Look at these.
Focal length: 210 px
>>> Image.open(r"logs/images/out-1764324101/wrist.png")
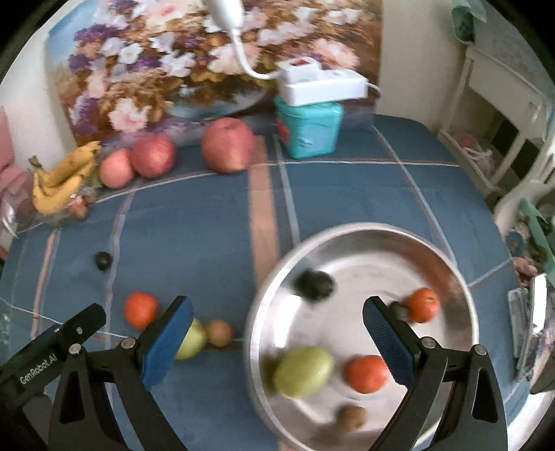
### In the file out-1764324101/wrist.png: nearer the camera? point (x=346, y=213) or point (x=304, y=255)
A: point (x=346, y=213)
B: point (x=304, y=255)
B

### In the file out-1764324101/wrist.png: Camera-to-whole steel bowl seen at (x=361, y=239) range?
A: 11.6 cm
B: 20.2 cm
B

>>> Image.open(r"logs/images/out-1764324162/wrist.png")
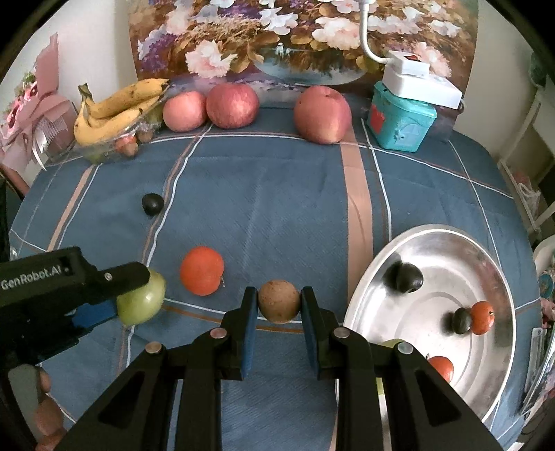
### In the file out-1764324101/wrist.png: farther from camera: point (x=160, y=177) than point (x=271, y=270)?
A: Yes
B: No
A

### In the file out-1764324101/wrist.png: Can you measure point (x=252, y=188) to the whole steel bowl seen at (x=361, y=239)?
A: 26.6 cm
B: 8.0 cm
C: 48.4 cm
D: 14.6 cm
D

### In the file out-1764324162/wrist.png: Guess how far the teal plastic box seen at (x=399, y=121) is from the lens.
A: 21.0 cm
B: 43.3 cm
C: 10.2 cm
A

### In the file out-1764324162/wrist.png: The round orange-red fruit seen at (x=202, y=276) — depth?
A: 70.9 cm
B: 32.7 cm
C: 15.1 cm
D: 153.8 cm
C

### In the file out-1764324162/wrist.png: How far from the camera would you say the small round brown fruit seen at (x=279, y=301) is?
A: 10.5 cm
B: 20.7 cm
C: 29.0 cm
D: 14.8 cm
A

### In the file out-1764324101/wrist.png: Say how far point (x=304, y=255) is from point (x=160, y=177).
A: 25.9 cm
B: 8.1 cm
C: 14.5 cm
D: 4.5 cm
A

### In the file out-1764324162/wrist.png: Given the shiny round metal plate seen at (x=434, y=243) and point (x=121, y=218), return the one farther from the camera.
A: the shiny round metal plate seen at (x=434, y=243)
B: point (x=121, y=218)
B

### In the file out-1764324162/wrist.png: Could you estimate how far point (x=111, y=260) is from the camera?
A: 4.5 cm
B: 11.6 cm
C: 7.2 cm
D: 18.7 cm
D

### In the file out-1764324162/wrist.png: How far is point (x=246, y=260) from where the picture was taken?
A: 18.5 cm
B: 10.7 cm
A

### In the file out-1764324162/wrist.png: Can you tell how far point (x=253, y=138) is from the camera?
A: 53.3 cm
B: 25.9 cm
B

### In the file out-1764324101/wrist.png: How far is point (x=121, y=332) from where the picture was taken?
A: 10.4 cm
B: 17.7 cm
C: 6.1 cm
B

